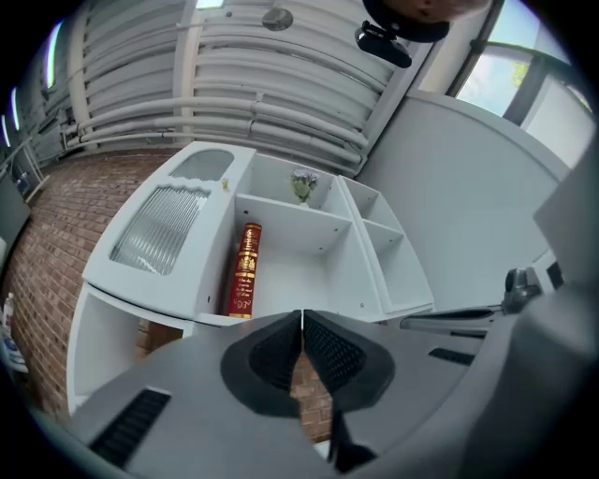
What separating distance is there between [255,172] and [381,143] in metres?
1.282

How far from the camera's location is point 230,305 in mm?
274

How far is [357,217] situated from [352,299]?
0.909ft

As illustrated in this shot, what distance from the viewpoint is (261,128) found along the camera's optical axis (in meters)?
0.919

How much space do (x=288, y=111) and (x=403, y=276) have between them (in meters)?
1.264

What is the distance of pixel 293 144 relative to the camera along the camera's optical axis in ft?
3.512

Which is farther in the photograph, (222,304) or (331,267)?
(331,267)

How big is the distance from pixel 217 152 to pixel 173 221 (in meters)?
0.385

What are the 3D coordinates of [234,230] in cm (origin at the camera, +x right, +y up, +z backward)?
(-21.8, 3.0, -44.6)

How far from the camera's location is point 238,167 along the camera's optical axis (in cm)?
42.0

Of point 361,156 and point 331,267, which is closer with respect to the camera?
point 331,267

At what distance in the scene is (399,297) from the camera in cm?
49.9

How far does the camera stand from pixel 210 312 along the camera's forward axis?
0.252m

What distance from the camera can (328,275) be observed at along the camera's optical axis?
1.870 feet

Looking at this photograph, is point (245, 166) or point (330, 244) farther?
point (330, 244)

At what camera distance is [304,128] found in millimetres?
1072

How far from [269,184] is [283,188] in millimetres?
71

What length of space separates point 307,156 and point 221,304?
49.20 inches

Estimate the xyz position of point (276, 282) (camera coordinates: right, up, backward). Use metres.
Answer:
(-0.086, -0.159, -0.508)

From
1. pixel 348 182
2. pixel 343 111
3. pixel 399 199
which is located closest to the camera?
pixel 348 182

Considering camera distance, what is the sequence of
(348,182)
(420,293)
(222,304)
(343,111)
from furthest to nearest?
(343,111)
(348,182)
(420,293)
(222,304)

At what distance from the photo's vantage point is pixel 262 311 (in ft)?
1.419

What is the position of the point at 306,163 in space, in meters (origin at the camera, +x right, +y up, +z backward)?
(0.064, 0.712, -1.219)
